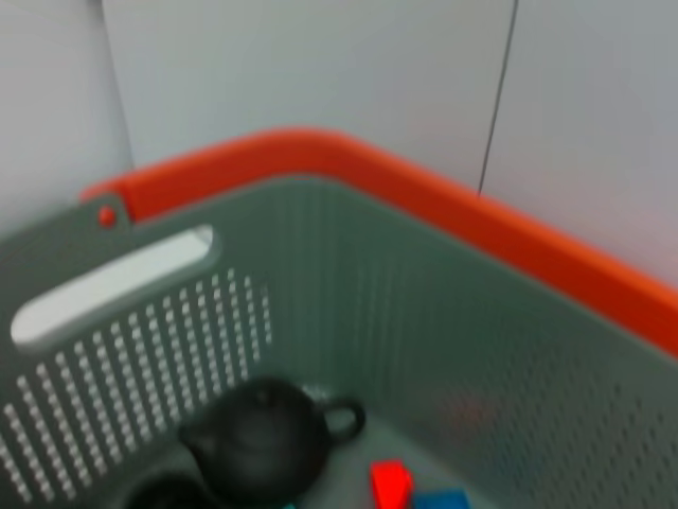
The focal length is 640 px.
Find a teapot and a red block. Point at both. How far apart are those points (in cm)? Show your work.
Teapot: at (260, 445), depth ≈ 36.7 cm
Red block: at (390, 481), depth ≈ 38.6 cm
Difference in the image plane ≈ 8.0 cm
Depth difference = 38.6 − 36.7 = 1.9 cm
Distance = √(difference in the image plane² + depth difference²) = √(8.0² + 1.9²) = 8.2 cm
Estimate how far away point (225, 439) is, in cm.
37.0
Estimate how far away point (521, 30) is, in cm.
29.6
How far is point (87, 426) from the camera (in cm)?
35.6
